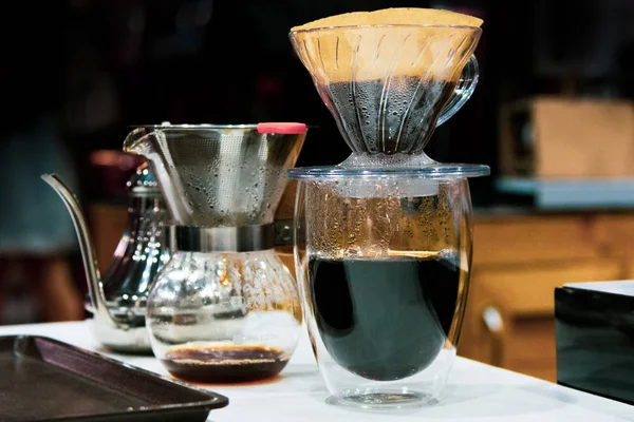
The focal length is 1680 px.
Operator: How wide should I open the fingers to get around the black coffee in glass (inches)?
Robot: ~3.3in
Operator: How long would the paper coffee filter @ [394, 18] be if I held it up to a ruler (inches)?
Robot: ~4.4in
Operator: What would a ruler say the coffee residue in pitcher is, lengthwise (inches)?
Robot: ~3.2in
